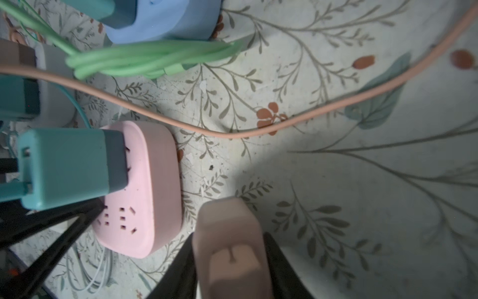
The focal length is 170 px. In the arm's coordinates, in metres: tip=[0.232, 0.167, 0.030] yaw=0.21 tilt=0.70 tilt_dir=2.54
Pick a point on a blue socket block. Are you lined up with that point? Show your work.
Blue socket block: at (168, 23)
Where the gripper would land, going straight down: (229, 241)
Offset right in the picture ≈ -0.033 m
Offset up in the picture ≈ 0.119 m
Picture right, in the arm's axes = (cos(yaw), sin(yaw)) = (cos(0.21), sin(0.21)) = (0.978, 0.208)
Picture up, in the arm's axes = (-sin(yaw), cos(yaw)) = (-0.208, 0.978)
Move = offset right × picture right + offset up × picture up = -0.033 × (0.978, 0.208) + 0.119 × (-0.208, 0.978) = (-0.057, 0.110) m
New position = tip + move = (0.232, 0.167) + (-0.057, 0.110) = (0.175, 0.277) m
Distance to move = √((-0.057)² + 0.110²) = 0.124 m
Lined up (within 0.02 m)? 0.124 ≥ 0.02, so no
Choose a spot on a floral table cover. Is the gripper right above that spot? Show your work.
Floral table cover: at (362, 207)
Where the gripper would land, going straight down: (229, 241)
Offset right in the picture ≈ 0.064 m
Offset up in the picture ≈ 0.022 m
Picture right, in the arm's axes = (cos(yaw), sin(yaw)) = (cos(0.21), sin(0.21)) = (0.978, 0.208)
Picture up, in the arm's axes = (-sin(yaw), cos(yaw)) = (-0.208, 0.978)
Move = offset right × picture right + offset up × picture up = 0.064 × (0.978, 0.208) + 0.022 × (-0.208, 0.978) = (0.058, 0.035) m
New position = tip + move = (0.232, 0.167) + (0.058, 0.035) = (0.290, 0.202) m
Distance to move = √(0.058² + 0.035²) = 0.068 m
Lined up (within 0.02 m)? 0.068 ≥ 0.02, so no
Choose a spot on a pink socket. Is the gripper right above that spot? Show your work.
Pink socket: at (152, 186)
Where the gripper would land, going straight down: (229, 241)
Offset right in the picture ≈ -0.056 m
Offset up in the picture ≈ 0.024 m
Picture right, in the arm's axes = (cos(yaw), sin(yaw)) = (cos(0.21), sin(0.21)) = (0.978, 0.208)
Picture up, in the arm's axes = (-sin(yaw), cos(yaw)) = (-0.208, 0.978)
Move = offset right × picture right + offset up × picture up = -0.056 × (0.978, 0.208) + 0.024 × (-0.208, 0.978) = (-0.060, 0.012) m
New position = tip + move = (0.232, 0.167) + (-0.060, 0.012) = (0.172, 0.179) m
Distance to move = √((-0.060)² + 0.012²) = 0.061 m
Lined up (within 0.02 m)? 0.061 ≥ 0.02, so no
